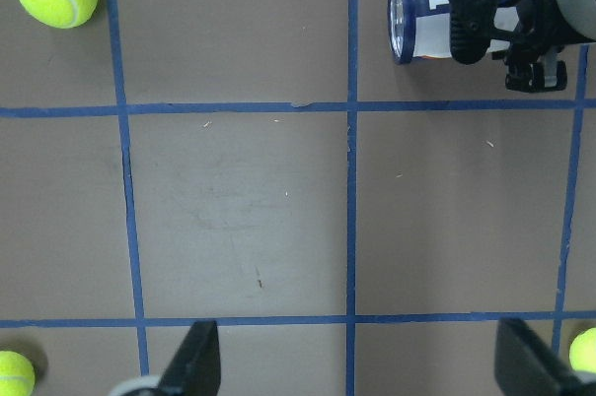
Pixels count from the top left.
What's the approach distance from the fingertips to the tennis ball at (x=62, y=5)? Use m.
0.287 m ahead.
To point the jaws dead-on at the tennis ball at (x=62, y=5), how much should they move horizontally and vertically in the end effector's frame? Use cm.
The gripper should go 25.2 cm left and 17.1 cm up.
